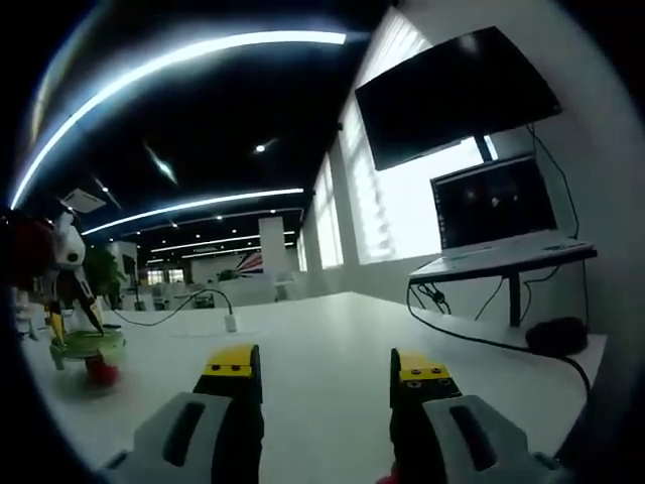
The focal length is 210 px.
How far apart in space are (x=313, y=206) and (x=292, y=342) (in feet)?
15.029

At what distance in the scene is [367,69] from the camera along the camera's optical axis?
4.938ft

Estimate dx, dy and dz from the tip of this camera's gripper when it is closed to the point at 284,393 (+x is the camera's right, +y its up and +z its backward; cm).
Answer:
(-7.4, -12.3, -8.6)

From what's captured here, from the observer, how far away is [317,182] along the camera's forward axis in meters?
4.203

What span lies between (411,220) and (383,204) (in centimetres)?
40.5

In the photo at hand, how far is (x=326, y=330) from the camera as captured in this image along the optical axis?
49.8cm

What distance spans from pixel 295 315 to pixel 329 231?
3.066m

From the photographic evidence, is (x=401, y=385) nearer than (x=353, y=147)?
Yes

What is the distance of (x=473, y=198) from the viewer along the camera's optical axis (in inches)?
19.48

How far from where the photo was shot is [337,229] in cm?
317.7

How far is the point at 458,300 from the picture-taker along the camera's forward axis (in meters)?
0.901

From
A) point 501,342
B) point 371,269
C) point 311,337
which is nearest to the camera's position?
point 501,342

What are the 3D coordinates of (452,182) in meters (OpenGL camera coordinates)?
(0.344, 0.197, -0.543)

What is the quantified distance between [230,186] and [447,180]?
4.110 m

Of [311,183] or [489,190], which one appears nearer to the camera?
[489,190]

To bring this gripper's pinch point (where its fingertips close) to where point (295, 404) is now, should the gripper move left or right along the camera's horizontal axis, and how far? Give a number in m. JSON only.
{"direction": "left", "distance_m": 0.056}

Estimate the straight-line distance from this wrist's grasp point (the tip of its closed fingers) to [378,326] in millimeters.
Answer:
374

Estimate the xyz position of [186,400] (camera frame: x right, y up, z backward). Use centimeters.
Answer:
(-5.1, -5.2, -4.6)

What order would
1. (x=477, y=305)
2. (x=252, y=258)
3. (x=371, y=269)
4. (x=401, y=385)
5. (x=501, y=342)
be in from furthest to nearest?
(x=252, y=258) → (x=371, y=269) → (x=477, y=305) → (x=501, y=342) → (x=401, y=385)

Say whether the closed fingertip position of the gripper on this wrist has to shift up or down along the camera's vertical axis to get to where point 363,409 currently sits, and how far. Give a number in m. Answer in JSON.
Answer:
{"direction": "down", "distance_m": 0.106}

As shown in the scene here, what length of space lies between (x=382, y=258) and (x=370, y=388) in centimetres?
159.6

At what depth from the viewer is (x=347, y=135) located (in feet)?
7.418

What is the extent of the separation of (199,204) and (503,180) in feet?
15.893

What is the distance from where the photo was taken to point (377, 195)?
5.756 feet

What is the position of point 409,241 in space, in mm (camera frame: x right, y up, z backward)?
(492, 48, -1362)

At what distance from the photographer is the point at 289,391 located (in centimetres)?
21.9
